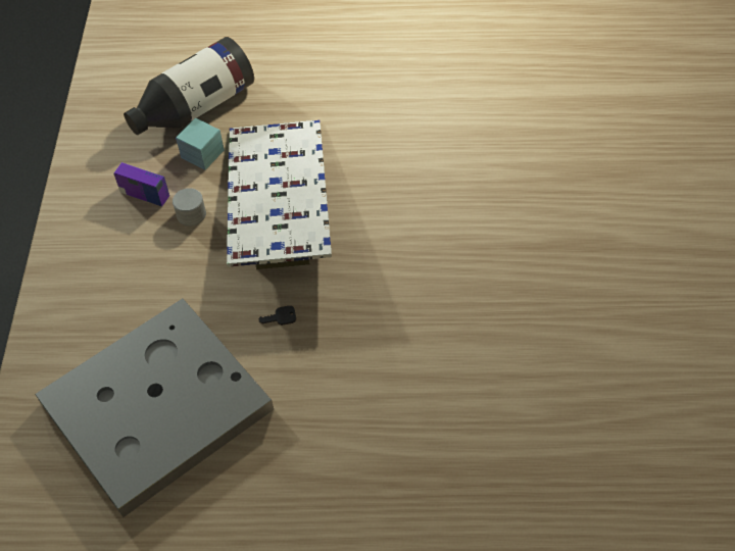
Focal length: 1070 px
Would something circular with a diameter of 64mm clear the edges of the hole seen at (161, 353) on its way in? No
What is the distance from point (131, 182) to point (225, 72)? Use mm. 176
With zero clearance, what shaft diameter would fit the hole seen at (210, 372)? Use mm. 26
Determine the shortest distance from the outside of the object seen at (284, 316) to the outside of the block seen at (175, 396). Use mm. 49
